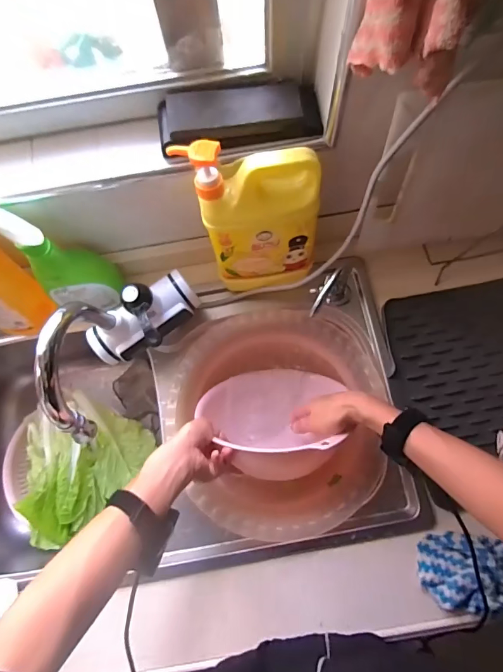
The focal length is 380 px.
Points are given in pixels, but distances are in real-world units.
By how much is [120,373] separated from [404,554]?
1.995 ft

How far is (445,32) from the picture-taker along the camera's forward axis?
0.818ft

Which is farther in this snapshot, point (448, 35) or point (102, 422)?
point (102, 422)

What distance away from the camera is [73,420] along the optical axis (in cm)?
41.9

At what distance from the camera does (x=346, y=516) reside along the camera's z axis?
52.6 centimetres

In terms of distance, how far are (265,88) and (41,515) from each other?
2.283 feet

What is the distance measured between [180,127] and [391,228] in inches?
12.64

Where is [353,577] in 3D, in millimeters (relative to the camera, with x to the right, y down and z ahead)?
(144, 340, 548)

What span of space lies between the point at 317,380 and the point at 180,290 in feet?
0.901

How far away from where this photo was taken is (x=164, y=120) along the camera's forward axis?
431mm

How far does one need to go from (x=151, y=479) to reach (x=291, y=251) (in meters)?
0.345

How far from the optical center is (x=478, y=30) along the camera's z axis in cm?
33.0

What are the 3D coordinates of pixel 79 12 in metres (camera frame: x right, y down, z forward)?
(-0.254, -0.478, 0.564)

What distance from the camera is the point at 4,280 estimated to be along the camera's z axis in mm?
542

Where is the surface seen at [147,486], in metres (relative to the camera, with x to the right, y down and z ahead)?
(-0.110, 0.158, 0.411)

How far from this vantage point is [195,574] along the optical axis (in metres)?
0.546

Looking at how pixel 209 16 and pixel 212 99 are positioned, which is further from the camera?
pixel 212 99

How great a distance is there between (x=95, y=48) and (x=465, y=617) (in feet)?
3.061

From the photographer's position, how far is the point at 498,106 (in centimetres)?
41.3

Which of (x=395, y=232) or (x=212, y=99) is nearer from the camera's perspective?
(x=212, y=99)

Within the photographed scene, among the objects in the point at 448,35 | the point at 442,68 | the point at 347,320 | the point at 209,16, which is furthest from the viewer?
the point at 347,320

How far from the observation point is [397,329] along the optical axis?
60.1 centimetres

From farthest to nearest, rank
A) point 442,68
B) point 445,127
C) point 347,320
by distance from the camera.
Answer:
point 347,320, point 445,127, point 442,68
